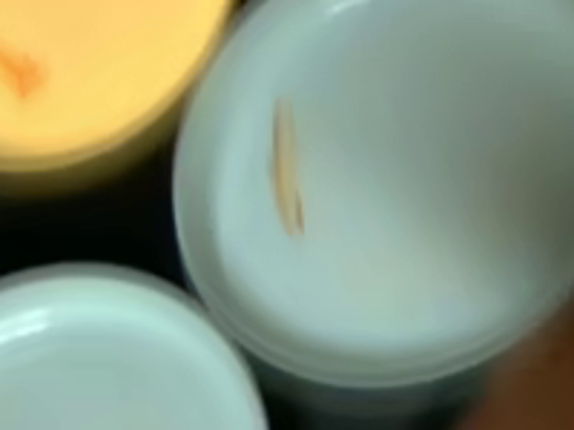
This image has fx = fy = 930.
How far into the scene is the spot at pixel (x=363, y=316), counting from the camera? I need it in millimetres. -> Roughly 352 millimetres
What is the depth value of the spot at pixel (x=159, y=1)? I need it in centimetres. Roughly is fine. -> Roughly 43 centimetres
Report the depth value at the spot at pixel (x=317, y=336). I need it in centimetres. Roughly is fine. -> Roughly 35 centimetres
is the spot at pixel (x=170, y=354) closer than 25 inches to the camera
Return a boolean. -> True
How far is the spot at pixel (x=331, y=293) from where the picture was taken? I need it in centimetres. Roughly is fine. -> Roughly 36 centimetres
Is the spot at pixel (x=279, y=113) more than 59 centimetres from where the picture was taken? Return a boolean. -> False
